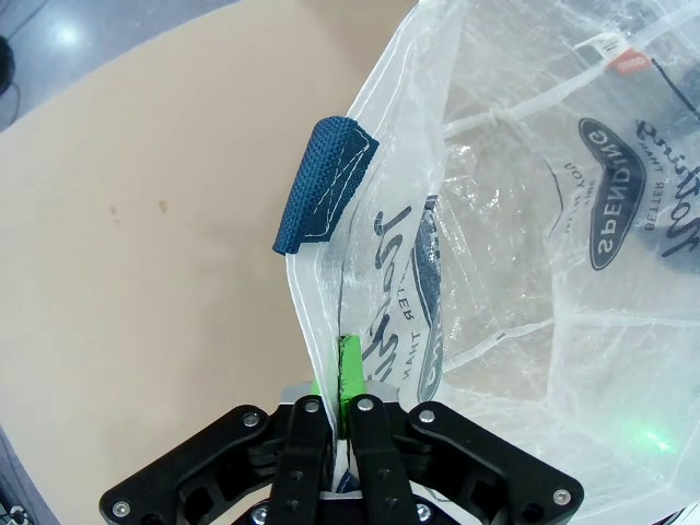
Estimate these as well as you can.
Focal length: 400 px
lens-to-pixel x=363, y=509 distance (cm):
7.3
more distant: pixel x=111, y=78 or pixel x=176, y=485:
pixel x=111, y=78
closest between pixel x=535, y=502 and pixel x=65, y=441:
pixel x=535, y=502
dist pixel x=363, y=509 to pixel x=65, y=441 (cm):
48.4
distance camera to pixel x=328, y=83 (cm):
36.3
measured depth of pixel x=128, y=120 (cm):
35.1
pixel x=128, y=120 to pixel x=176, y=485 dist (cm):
39.2
